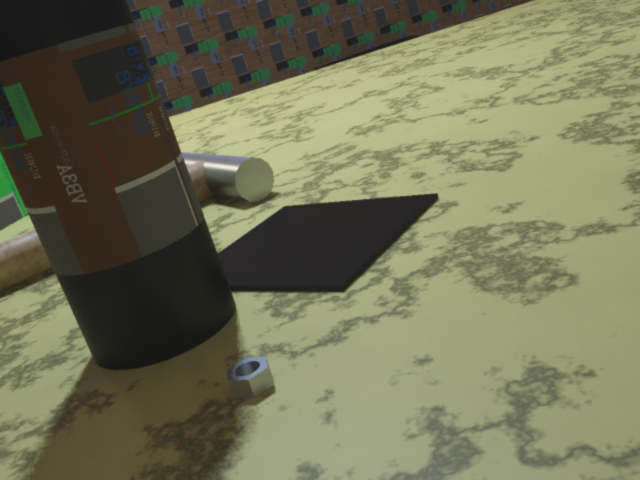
The nut seen at (250, 377) sits 0.217 m from the camera.
Between the tile seen at (319, 244) and pixel (607, 452), the one that comes first in depth is pixel (607, 452).
Measured from the camera, the farther of pixel (435, 199) and pixel (355, 190) is pixel (355, 190).
